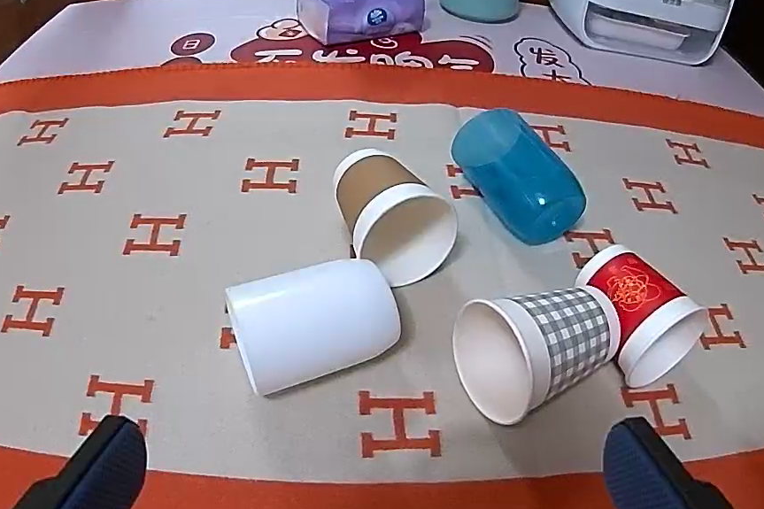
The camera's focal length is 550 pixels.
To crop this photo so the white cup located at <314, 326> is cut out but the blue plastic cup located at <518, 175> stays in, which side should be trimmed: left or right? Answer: left
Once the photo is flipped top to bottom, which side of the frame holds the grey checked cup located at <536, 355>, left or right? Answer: right
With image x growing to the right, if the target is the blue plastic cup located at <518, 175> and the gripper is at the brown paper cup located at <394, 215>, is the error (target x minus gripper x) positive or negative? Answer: positive
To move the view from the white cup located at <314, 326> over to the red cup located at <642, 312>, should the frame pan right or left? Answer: right
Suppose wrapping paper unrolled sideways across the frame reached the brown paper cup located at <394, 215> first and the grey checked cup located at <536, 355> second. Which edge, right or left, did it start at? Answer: left
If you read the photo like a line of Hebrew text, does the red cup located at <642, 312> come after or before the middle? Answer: before
